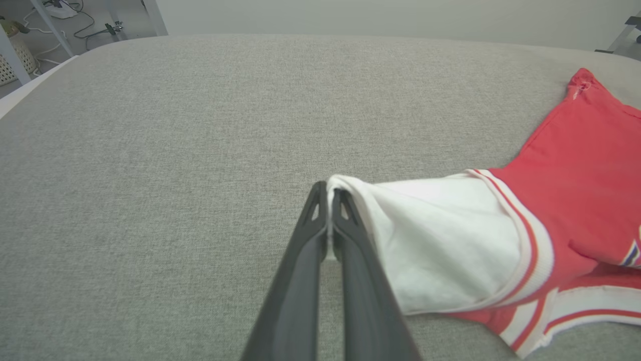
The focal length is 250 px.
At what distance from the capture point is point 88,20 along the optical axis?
1.261 metres

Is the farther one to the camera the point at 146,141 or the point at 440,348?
the point at 146,141

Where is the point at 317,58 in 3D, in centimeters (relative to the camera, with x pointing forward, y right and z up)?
(30.6, -0.3, 14.3)

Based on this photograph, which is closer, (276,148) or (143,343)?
(143,343)

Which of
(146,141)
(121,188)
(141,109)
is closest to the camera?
(121,188)

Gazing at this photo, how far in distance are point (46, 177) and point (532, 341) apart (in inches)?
13.99

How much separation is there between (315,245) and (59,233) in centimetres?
19.5

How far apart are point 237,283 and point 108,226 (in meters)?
0.100

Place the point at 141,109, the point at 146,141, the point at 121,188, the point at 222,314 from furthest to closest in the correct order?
the point at 141,109
the point at 146,141
the point at 121,188
the point at 222,314

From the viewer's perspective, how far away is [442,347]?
0.134 m

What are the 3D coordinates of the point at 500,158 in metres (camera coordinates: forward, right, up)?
(0.210, 0.158, 0.012)

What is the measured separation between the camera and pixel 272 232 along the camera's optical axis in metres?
0.164

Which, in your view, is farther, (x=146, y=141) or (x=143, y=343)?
(x=146, y=141)

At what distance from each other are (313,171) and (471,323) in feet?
0.464

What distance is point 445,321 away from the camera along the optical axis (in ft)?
0.463

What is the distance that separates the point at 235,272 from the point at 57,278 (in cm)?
11.0

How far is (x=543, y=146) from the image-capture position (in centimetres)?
21.9

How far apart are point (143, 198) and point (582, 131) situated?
1.321ft

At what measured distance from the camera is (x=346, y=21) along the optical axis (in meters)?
0.571

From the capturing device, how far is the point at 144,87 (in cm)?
25.8

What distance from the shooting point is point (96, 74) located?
11.12 inches

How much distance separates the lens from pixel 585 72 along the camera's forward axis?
291 mm

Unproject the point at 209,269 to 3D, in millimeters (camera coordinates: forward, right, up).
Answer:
(149, -68, -60)
